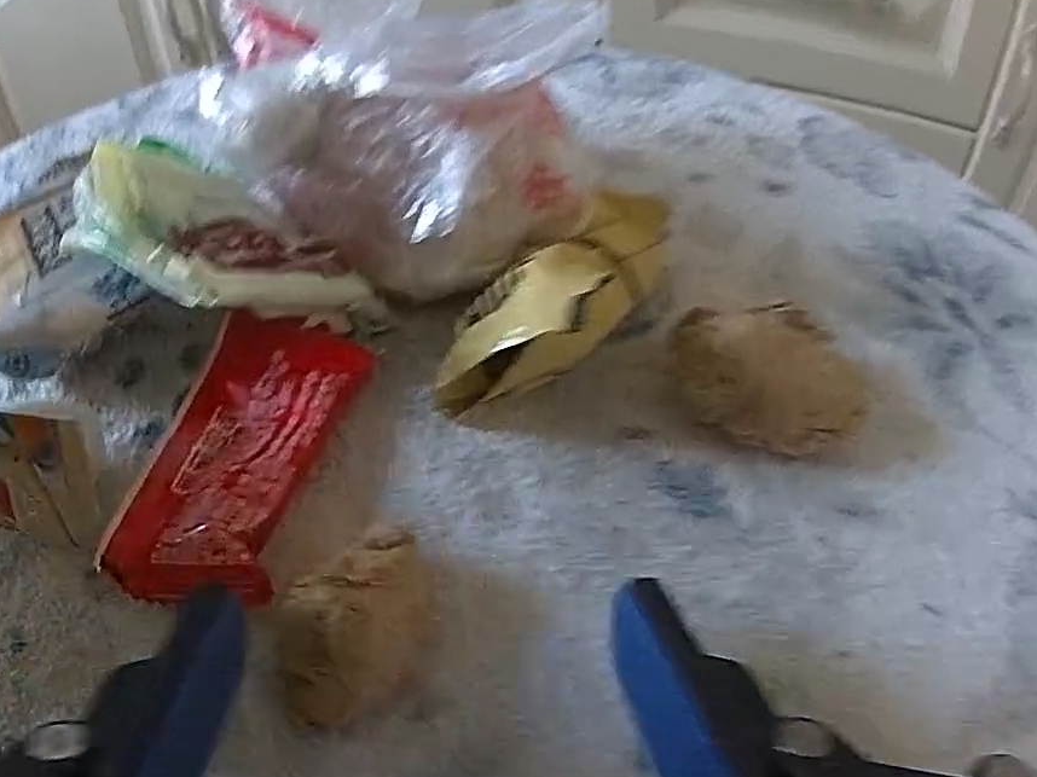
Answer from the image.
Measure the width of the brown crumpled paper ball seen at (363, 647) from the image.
3.4 centimeters
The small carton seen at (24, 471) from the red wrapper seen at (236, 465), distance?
4.7 centimeters
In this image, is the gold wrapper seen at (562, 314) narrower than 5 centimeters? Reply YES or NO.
YES
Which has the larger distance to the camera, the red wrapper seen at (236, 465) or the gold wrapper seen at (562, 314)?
The red wrapper
